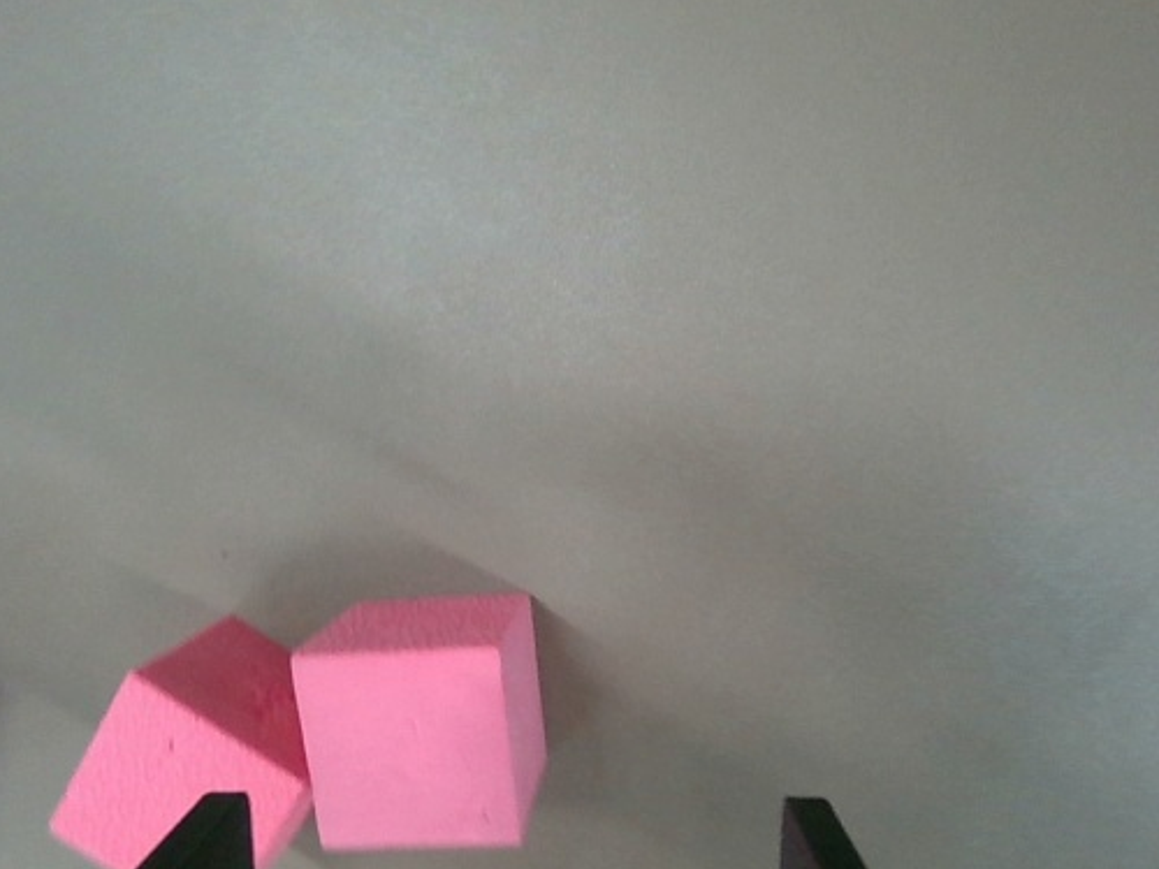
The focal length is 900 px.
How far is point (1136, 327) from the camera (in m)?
0.270
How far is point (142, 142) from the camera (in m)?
0.291
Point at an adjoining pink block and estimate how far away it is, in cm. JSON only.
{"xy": [418, 689], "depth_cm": 25.0}
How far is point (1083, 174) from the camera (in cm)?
26.4
